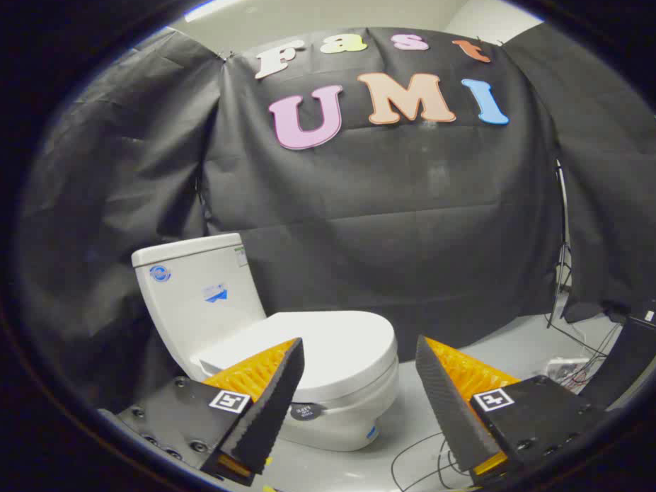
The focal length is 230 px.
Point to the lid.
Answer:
(324, 347)

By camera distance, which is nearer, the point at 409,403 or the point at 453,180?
the point at 409,403

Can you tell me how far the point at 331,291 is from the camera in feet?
2.663

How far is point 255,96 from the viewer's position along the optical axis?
78.3 cm

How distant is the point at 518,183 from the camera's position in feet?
2.061

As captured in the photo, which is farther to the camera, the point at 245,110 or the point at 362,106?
the point at 245,110

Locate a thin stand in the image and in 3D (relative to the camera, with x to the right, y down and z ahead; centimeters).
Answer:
(563, 259), at (103.7, 5.7, 62.8)

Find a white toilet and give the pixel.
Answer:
(331, 415)

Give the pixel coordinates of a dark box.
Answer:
(635, 344)

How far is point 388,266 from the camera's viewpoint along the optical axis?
765mm

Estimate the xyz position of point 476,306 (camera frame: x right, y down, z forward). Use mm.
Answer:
(564, 267, 731)

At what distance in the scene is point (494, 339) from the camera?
756 mm

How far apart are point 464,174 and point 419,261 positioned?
1.300ft

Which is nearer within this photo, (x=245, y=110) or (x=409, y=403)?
(x=409, y=403)

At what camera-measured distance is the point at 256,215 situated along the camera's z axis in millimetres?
838

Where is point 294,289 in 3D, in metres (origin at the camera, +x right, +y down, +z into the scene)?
(-0.128, 0.180, 0.835)

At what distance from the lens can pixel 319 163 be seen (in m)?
0.770

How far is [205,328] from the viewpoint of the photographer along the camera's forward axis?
49.0 centimetres

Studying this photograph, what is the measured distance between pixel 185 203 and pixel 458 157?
1.024 m

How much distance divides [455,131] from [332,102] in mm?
475

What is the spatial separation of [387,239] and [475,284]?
39.5 centimetres
